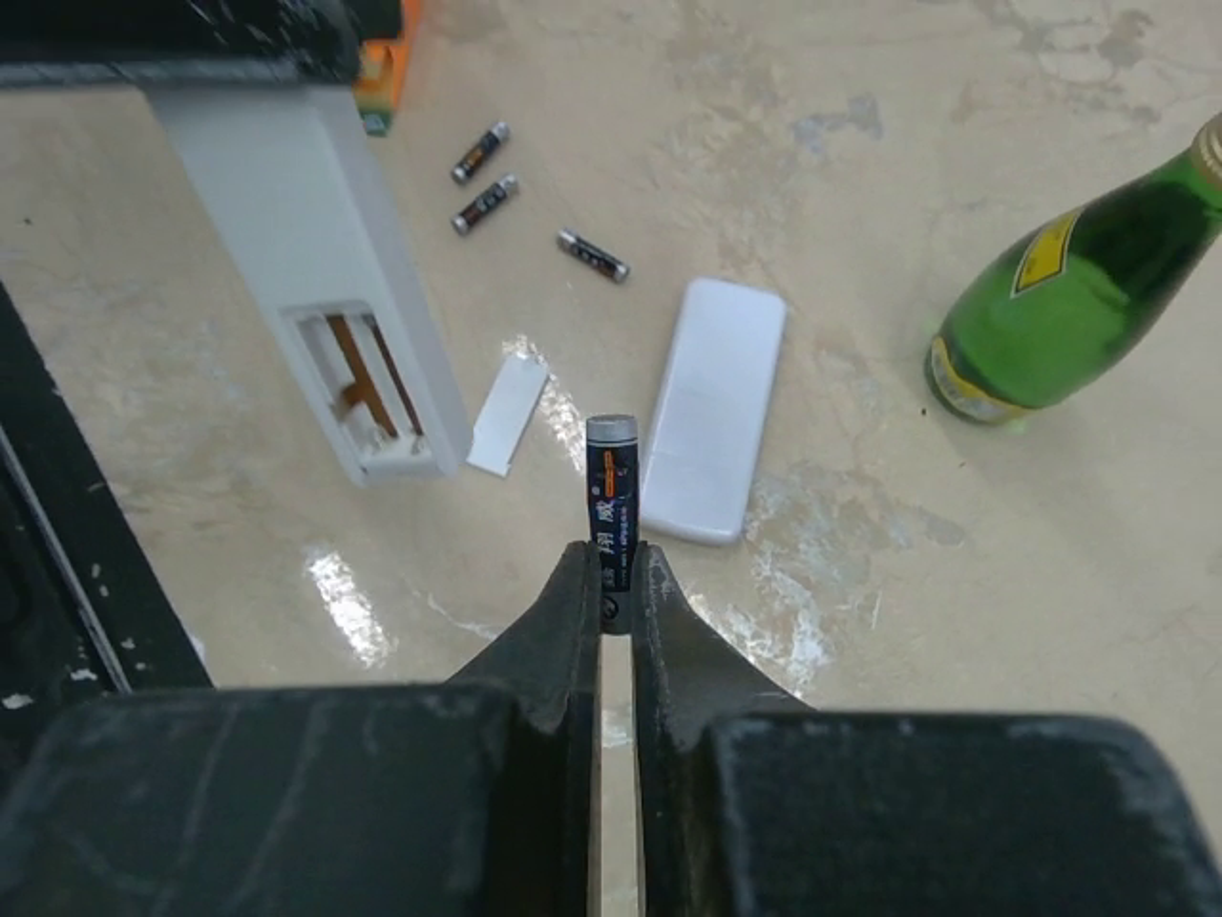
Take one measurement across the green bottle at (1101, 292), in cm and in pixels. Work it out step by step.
True span ≈ 5.8 cm
Opposite edges: (1054, 219), (1135, 345)
Apparent span = √((1135 − 1054)² + (345 − 219)²) = 150 px
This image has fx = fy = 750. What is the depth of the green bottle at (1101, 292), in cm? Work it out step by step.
Depth = focal length × true span ÷ apparent span = 750 × 5.8 ÷ 150 = 29.0 cm
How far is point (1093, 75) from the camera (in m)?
0.446
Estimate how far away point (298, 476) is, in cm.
37.2
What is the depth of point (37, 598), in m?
0.351
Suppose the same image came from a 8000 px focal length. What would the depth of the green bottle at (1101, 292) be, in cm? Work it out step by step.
Depth = focal length × true span ÷ apparent span = 8000 × 5.8 ÷ 150 = 309.3 cm
